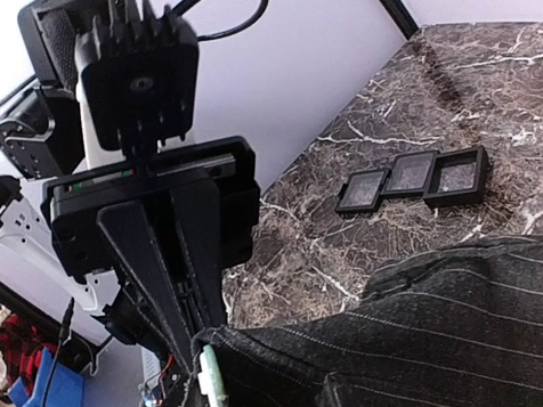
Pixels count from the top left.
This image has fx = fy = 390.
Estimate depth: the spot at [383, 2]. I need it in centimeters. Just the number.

73.8

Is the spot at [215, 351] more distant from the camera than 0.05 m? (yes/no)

Yes

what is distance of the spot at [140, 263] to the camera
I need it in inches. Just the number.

5.6

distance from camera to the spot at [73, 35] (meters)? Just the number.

0.174

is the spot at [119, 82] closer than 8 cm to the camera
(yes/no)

No

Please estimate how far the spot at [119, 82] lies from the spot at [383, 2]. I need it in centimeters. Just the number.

80.0

